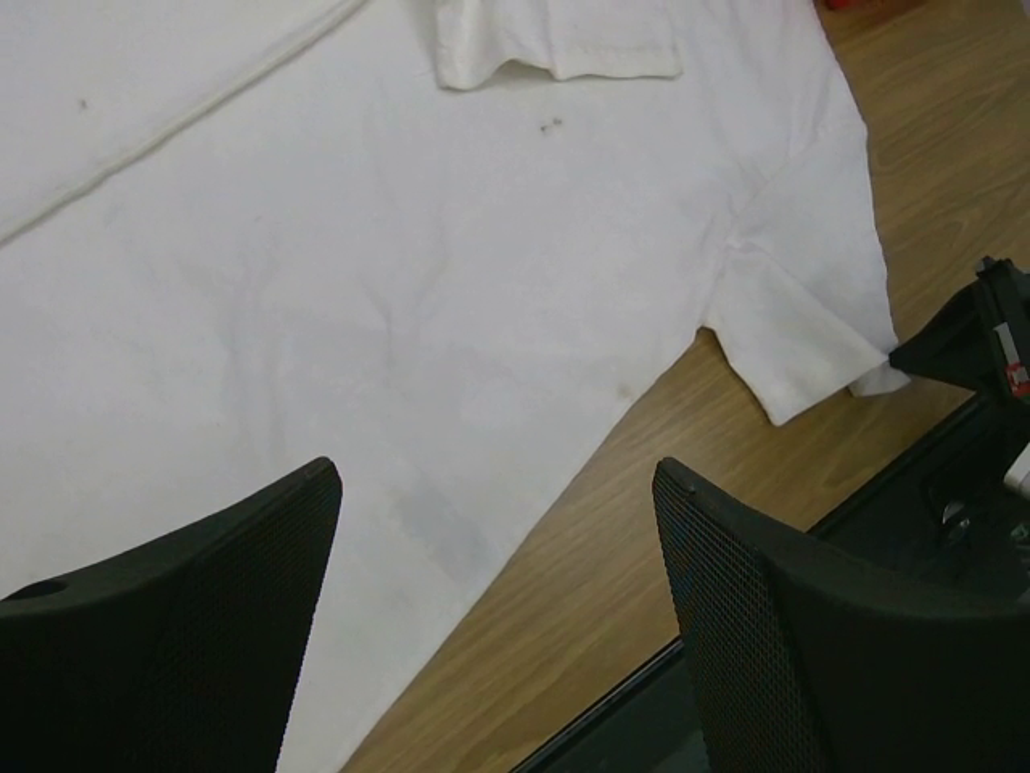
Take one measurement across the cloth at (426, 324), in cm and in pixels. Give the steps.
True size ≈ 27.7 cm
Edge pixels: (251, 88), (555, 497)
Size in the image = √((555 − 251)² + (497 − 88)²) = 510 px
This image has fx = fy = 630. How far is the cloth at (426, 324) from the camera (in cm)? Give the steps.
Distance = focal length × true size ÷ size in the image = 630 × 27.7 ÷ 510 = 34.2 cm
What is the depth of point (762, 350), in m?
0.416
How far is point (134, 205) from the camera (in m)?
0.308
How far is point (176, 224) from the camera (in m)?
0.313
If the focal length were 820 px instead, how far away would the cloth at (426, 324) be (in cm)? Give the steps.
Distance = focal length × true size ÷ size in the image = 820 × 27.7 ÷ 510 = 44.5 cm
